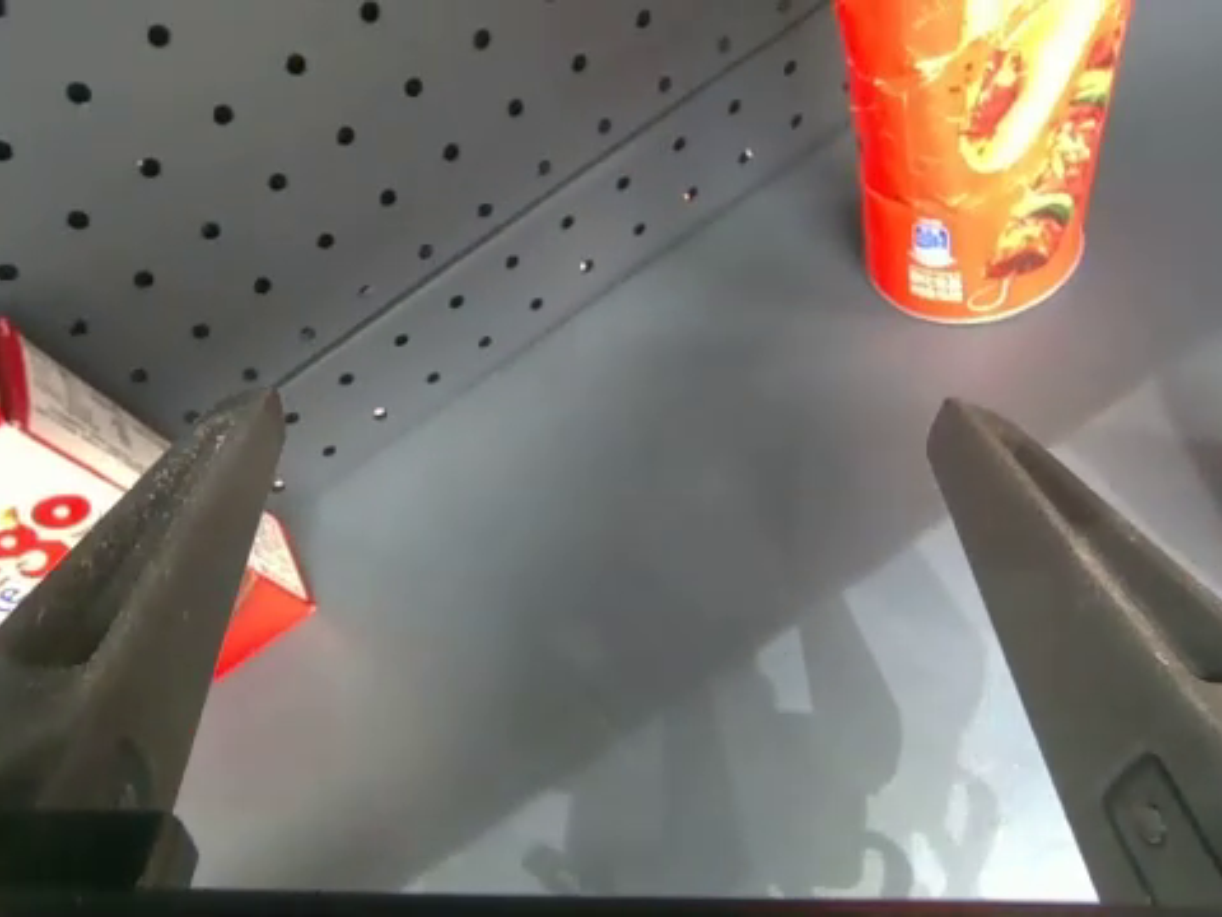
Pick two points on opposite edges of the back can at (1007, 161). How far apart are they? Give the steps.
Real size ≈ 6.6 cm
Edge pixels: (859, 161), (1095, 161)
Apparent size = 1095 - 859 = 236 px
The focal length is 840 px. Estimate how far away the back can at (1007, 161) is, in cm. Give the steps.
Depth = focal length × real size / apparent size = 840 × 6.6 / 236 = 23.5 cm
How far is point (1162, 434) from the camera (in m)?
0.239
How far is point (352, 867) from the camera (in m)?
0.256
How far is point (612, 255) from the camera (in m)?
0.325
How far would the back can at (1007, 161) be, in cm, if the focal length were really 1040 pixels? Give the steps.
Depth = focal length × real size / apparent size = 1040 × 6.6 / 236 = 29.1 cm
